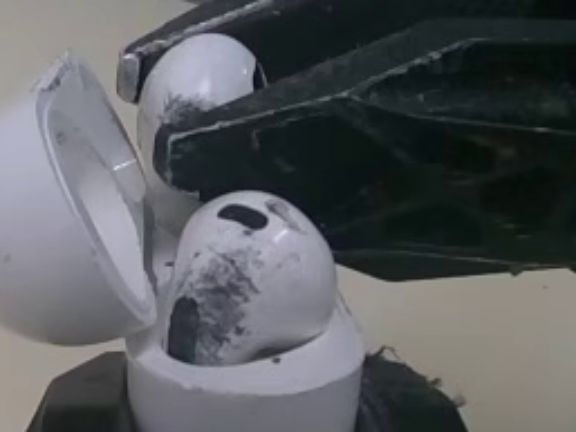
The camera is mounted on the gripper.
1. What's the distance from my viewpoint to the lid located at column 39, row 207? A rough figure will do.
~6 cm
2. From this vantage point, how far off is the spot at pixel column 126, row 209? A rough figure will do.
~8 cm
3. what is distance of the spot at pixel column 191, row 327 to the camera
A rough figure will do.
~7 cm
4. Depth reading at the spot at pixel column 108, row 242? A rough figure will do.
~7 cm
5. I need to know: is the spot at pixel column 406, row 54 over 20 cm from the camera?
No
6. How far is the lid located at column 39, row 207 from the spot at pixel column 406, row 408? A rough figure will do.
~4 cm
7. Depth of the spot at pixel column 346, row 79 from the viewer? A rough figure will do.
~8 cm
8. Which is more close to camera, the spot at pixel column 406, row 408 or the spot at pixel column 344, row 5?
The spot at pixel column 406, row 408
